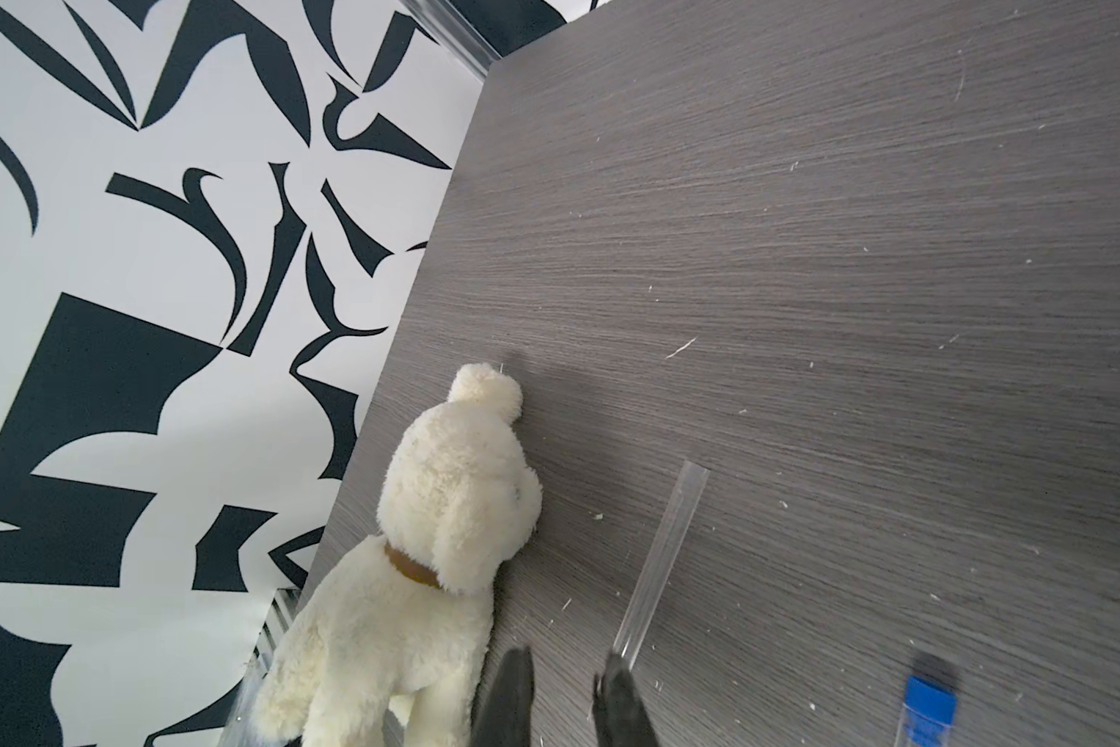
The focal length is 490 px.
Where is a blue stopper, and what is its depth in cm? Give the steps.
Pixel: (927, 700)
Opposite edges: (920, 746), (933, 685)
Size in pixels = sqrt((933 - 920)^2 + (746 - 685)^2) = 62 px
Actual size ≈ 2.5 cm
Depth = focal length * actual size / size in pixels = 490 * 2.5 / 62 = 19.8 cm
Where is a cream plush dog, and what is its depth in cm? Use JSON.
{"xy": [389, 633], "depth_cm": 30.0}
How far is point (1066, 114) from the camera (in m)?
0.220
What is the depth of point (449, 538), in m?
0.285
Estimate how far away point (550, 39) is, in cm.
58.6
